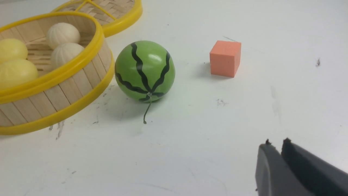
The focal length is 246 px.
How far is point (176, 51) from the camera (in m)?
0.41
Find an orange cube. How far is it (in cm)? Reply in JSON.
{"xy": [225, 58], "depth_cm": 32.2}
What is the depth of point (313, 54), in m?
0.34
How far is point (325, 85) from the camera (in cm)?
29.8
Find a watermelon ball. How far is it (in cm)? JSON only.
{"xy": [144, 71], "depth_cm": 27.6}
